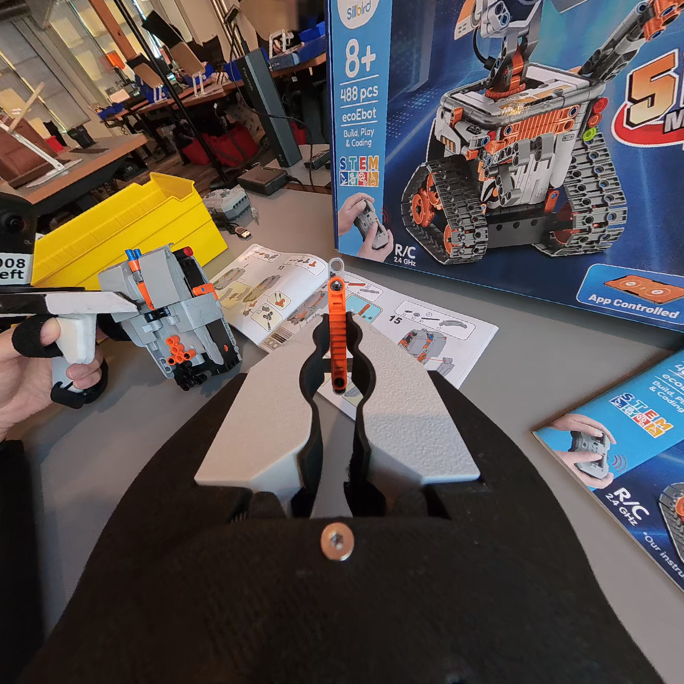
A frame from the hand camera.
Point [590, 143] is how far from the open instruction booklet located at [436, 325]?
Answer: roughly 0.140 m
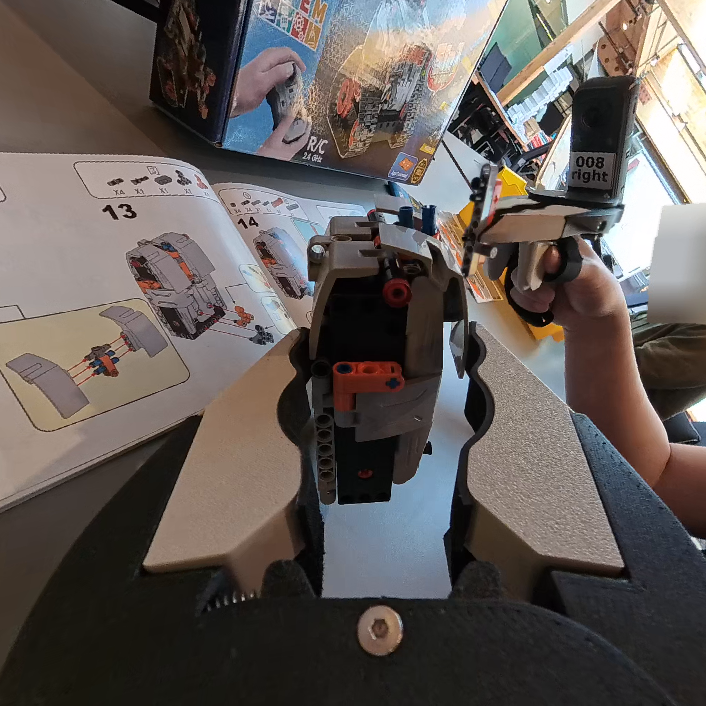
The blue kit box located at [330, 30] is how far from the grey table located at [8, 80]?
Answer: roughly 0.166 m
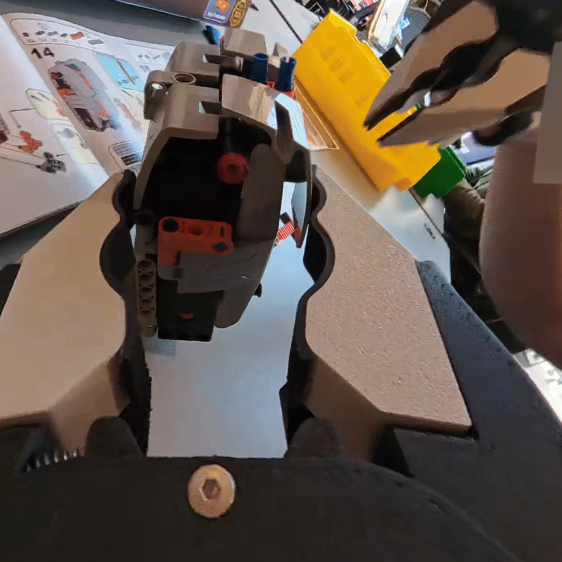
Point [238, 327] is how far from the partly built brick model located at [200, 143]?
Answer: roughly 0.148 m
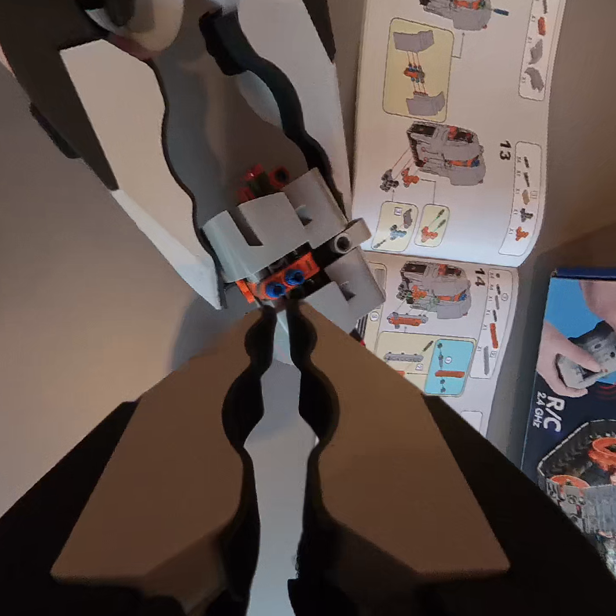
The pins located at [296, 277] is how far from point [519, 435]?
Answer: roughly 0.255 m
